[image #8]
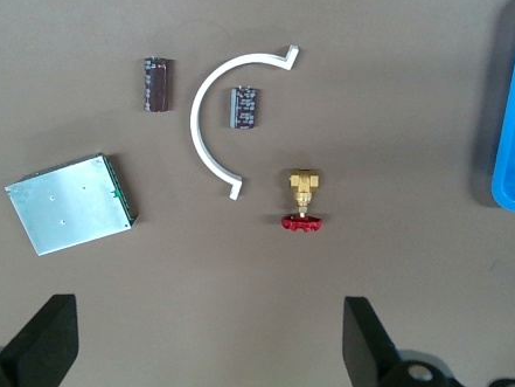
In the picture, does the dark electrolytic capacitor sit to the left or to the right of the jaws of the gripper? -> Left.
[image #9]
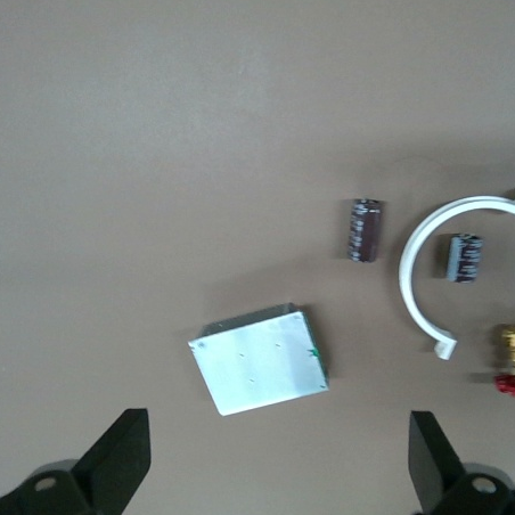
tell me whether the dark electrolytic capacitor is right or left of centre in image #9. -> Right.
